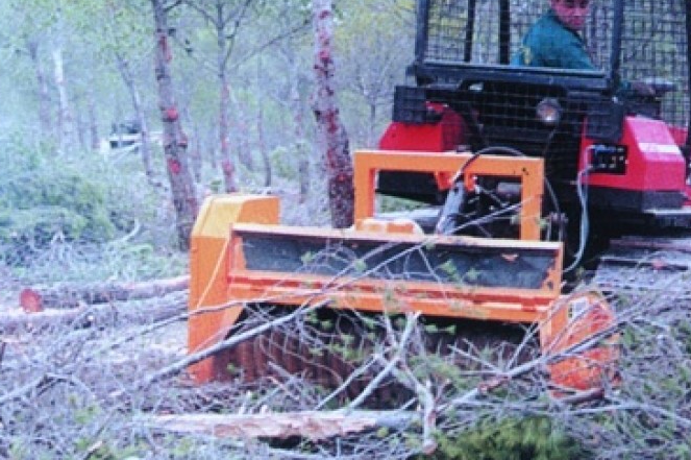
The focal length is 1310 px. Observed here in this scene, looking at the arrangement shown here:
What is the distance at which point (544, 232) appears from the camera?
735 cm

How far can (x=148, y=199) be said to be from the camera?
22.2m

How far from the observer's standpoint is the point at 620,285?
20.7ft

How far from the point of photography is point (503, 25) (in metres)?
8.35

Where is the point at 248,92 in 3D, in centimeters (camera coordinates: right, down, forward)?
(-329, -467, 4475)

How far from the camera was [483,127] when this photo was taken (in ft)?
24.7

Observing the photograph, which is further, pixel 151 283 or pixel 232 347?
pixel 151 283

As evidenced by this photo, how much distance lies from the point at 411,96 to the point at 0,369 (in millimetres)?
2917

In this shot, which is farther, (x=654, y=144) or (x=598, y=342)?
(x=654, y=144)

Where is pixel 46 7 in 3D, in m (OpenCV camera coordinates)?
(-6.78, -5.04, 30.07)

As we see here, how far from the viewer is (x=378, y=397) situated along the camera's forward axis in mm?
6680

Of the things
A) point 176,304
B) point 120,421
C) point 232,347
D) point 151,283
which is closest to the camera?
point 120,421

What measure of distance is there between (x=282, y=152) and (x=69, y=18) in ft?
25.8

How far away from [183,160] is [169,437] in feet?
42.5

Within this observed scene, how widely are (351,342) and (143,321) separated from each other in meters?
1.76

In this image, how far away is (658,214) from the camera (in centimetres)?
718

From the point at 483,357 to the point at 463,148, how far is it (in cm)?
179

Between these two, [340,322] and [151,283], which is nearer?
[340,322]

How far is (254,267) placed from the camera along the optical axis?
6912 mm

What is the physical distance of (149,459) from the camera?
5.33 meters

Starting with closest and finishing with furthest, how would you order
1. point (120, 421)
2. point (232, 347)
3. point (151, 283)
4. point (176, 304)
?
1. point (120, 421)
2. point (232, 347)
3. point (176, 304)
4. point (151, 283)

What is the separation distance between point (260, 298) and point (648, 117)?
2.73 meters

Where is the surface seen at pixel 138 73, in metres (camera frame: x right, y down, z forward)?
(-6.49, -4.90, 41.45)
